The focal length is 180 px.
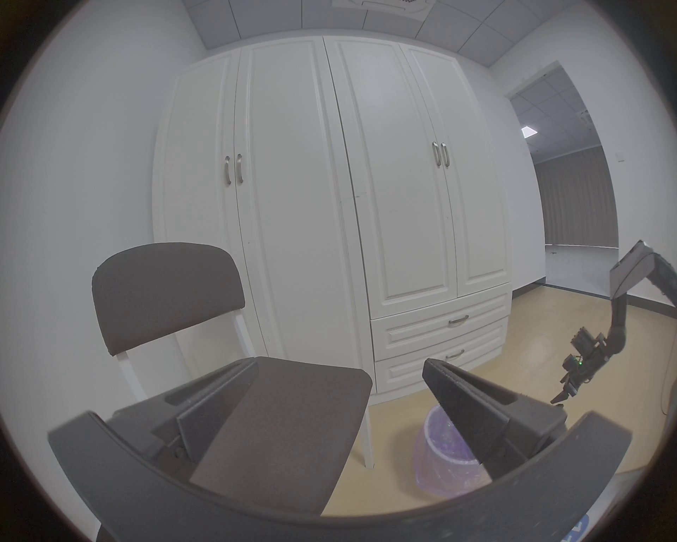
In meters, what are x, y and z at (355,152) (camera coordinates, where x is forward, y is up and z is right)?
(0.577, 0.421, 0.060)

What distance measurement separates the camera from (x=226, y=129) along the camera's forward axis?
0.51m

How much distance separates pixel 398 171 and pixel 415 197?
0.377 feet

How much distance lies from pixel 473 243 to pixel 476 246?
0.092 ft

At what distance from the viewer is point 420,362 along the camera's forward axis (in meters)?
0.71

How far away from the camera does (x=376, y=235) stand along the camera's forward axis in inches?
24.49

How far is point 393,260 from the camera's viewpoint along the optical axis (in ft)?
2.10

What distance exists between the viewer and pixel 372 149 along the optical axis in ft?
1.91

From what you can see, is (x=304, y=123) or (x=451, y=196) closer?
(x=304, y=123)

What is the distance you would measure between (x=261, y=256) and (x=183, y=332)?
1.536 feet

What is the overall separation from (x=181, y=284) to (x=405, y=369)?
0.85 metres

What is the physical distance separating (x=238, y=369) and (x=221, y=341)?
0.69 meters

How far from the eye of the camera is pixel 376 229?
0.62 m

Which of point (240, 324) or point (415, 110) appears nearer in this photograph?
point (240, 324)

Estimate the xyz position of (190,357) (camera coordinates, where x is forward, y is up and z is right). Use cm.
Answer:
(59.3, -35.9, -62.3)

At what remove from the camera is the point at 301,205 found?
58.1 cm

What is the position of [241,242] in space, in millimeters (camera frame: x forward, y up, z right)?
(572, 101, -330)

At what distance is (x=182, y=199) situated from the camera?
0.53m

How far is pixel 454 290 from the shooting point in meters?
0.69

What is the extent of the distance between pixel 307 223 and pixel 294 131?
1.149 feet

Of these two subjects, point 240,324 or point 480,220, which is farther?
point 480,220
